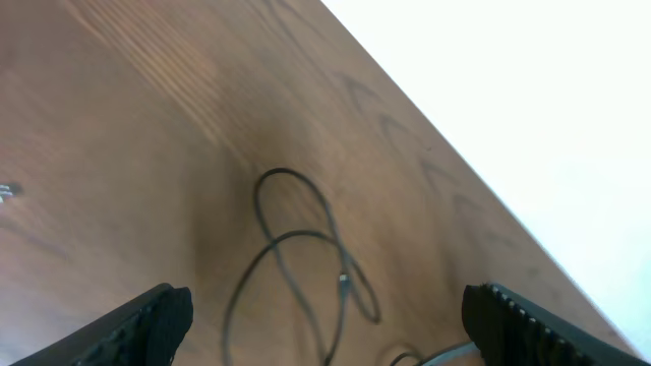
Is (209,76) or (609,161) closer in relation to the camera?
(209,76)

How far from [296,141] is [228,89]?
0.363 feet

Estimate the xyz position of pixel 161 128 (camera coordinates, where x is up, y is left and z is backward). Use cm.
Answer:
(6.2, 18.5, -36.5)

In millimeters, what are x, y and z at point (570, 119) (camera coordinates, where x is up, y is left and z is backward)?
(103, -385, -520)

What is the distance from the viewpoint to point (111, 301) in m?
0.296

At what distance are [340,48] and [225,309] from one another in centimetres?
44.5

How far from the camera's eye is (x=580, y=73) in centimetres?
47.2

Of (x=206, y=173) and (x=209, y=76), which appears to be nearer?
(x=206, y=173)

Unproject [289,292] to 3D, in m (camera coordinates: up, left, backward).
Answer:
(-0.127, 0.045, -0.387)

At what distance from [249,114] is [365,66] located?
0.842ft

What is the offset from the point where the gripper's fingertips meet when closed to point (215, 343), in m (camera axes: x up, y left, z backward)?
(-0.126, 0.112, -0.234)

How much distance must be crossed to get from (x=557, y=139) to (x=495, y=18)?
23.1 cm

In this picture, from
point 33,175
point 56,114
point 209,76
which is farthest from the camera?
point 209,76

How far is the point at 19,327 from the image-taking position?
260 millimetres

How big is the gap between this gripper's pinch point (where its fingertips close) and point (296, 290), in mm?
313

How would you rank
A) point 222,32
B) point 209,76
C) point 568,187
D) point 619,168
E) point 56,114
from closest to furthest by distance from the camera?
point 56,114, point 209,76, point 222,32, point 619,168, point 568,187

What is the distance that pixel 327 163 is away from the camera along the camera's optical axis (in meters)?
0.474

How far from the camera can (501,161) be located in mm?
628

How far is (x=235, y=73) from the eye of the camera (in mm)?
438

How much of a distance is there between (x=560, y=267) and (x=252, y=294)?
712 mm

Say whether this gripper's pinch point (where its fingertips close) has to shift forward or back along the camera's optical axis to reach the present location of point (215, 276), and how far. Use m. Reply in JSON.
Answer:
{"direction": "forward", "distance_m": 0.254}

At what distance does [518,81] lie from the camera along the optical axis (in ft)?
1.703

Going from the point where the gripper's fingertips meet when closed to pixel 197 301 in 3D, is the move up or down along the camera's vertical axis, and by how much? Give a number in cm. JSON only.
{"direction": "down", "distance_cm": 8.5}

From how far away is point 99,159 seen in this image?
0.325 metres

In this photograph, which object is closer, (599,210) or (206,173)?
(206,173)

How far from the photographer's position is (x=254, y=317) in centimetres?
35.7

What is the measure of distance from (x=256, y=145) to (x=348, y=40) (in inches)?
11.45
